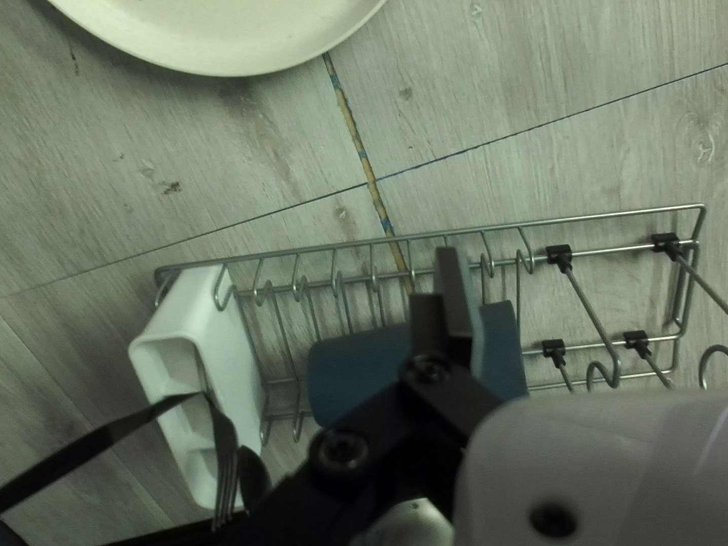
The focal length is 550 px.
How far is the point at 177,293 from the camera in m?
0.40

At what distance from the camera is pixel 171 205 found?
0.40m

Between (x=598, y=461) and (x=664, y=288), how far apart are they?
0.42 m

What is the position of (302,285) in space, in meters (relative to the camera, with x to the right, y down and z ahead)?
(-0.047, 0.010, 0.424)

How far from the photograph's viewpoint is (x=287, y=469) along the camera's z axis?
0.53 metres

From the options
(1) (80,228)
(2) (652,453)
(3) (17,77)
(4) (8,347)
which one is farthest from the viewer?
(4) (8,347)

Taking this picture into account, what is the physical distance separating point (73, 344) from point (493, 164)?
36.4 centimetres

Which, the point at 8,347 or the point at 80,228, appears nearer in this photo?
the point at 80,228

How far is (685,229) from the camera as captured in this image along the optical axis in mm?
401

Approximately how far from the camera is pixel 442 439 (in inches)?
3.83

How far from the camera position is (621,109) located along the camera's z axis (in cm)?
35.7

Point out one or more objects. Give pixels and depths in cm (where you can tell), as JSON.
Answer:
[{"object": "fork", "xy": [227, 466]}, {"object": "blue cup", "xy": [356, 369]}, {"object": "spoon", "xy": [255, 478]}, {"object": "white holder", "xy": [239, 354], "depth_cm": 43.3}, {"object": "black knife", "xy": [68, 460]}]

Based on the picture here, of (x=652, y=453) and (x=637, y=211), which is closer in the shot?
(x=652, y=453)

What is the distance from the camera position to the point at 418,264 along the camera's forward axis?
16.54 inches

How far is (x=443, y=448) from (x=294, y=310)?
0.35 m

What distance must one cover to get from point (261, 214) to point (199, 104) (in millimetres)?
84

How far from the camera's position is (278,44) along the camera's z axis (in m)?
0.33

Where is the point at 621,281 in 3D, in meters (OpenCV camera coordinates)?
(0.206, 0.007, 0.424)
